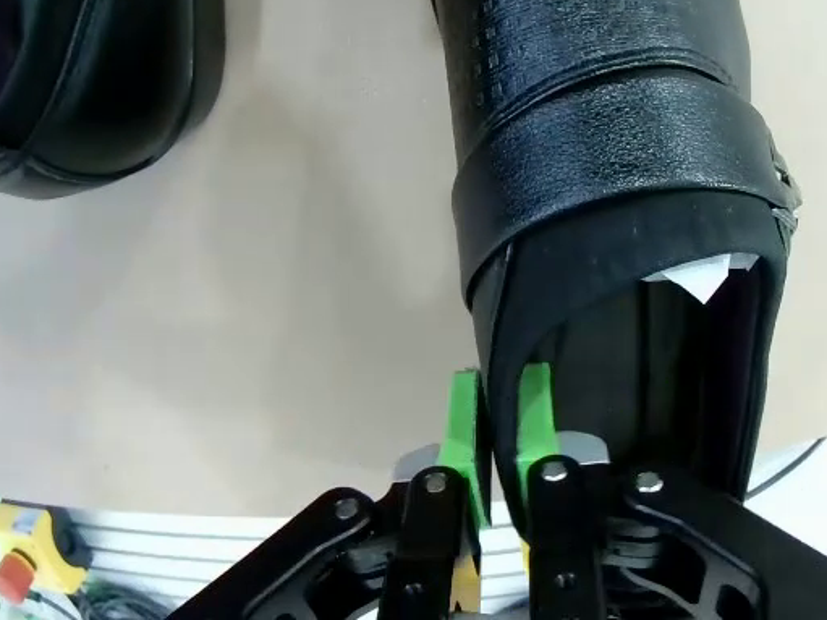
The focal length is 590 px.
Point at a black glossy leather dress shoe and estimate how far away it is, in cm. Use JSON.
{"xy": [622, 162], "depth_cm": 9.7}
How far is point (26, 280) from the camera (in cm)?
18.3
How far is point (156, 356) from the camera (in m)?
0.198
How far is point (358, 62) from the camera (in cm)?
17.1
